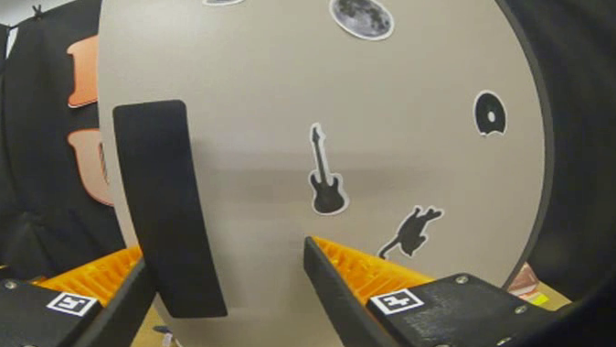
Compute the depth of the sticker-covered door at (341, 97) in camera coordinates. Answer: Approximately 16.2 centimeters.
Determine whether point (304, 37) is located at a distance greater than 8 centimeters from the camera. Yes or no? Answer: Yes.
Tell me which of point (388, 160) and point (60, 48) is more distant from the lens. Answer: Point (60, 48).
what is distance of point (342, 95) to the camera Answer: Approximately 16.2 centimeters.
